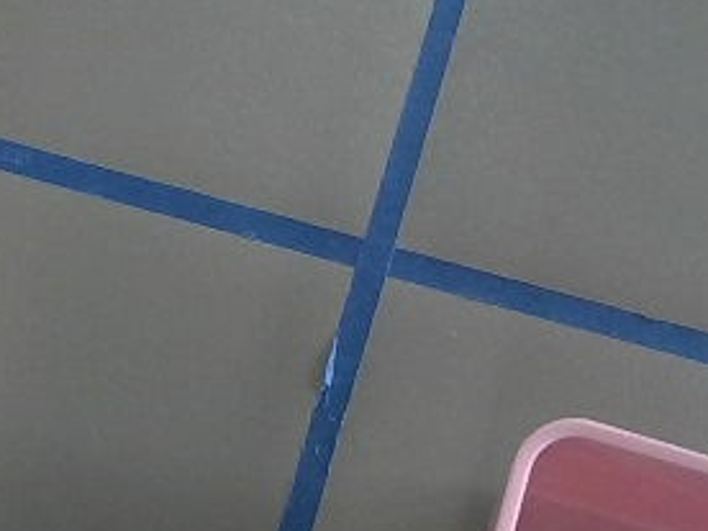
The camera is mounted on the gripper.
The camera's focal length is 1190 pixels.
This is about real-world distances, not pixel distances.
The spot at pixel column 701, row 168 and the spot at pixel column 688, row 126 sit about 1.5 centimeters from each other.
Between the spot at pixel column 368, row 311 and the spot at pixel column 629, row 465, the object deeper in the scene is the spot at pixel column 368, row 311.
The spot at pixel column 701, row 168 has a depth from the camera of 39.3 centimeters.
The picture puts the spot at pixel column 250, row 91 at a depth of 39.9 centimeters.
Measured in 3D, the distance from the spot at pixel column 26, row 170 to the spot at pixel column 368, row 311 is 12.0 centimeters.
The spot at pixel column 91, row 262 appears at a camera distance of 38.6 centimeters.
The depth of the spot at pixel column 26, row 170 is 39.3 centimeters.
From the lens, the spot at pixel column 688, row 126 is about 39.6 centimeters away.
